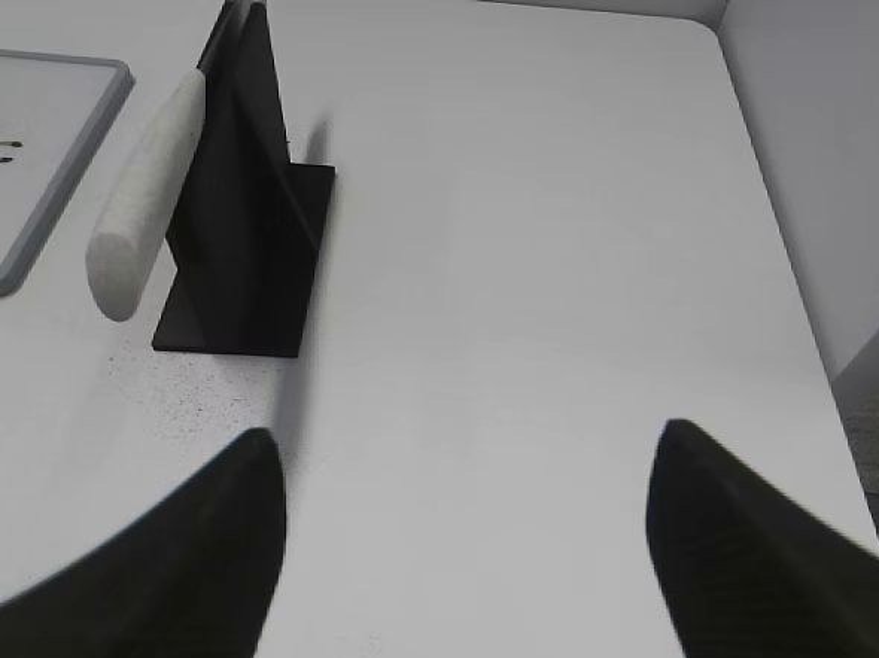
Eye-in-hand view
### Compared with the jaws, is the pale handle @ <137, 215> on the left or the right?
Left.

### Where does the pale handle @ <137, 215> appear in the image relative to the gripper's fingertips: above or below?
Above.

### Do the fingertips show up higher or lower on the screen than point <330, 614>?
Higher.

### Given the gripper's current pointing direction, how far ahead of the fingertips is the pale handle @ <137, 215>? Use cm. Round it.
16 cm.

